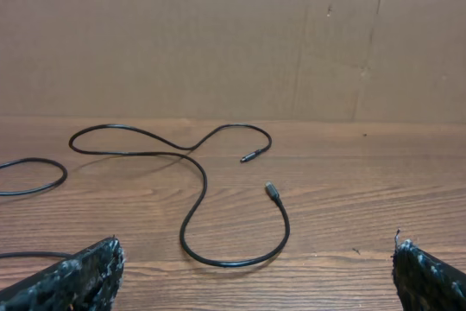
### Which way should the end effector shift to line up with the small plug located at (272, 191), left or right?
right

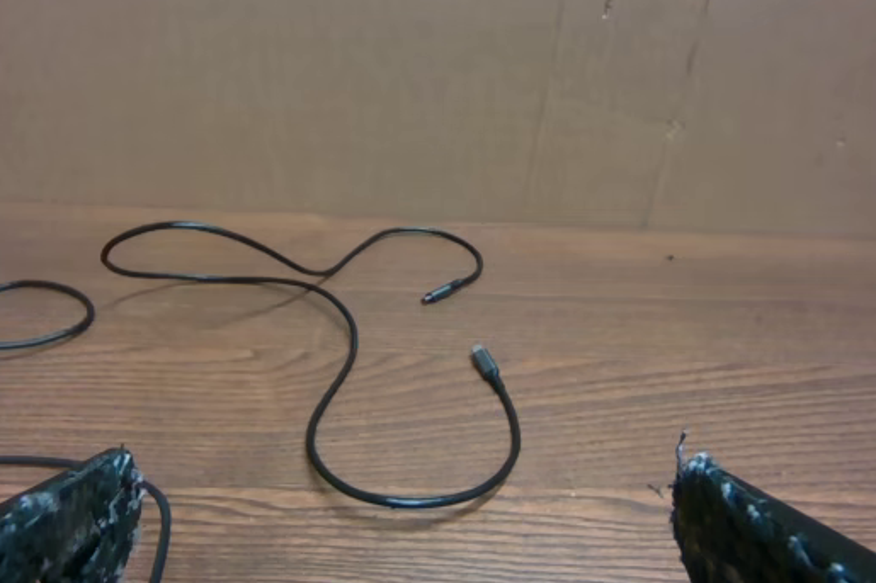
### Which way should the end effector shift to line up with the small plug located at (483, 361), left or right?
right

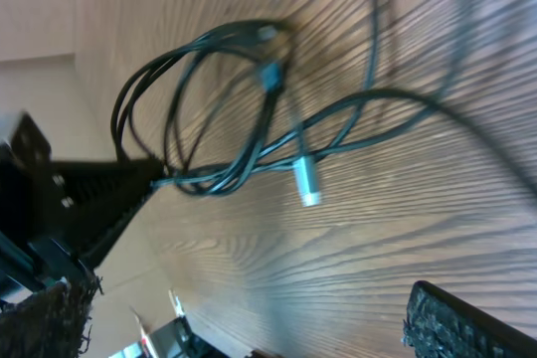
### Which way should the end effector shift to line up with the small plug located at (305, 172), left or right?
right

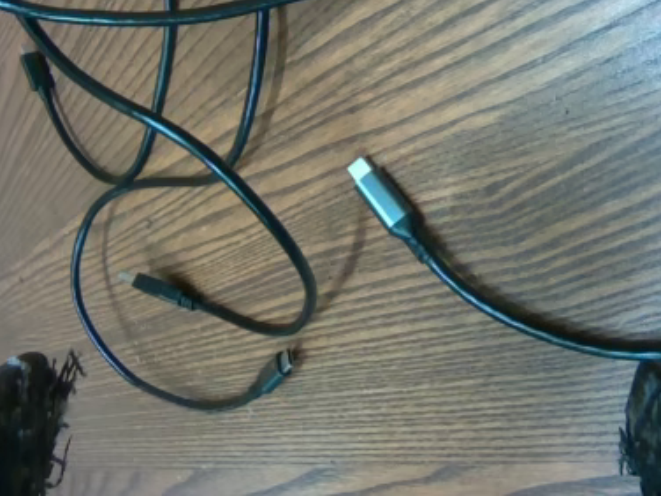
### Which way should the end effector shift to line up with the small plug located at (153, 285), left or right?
left

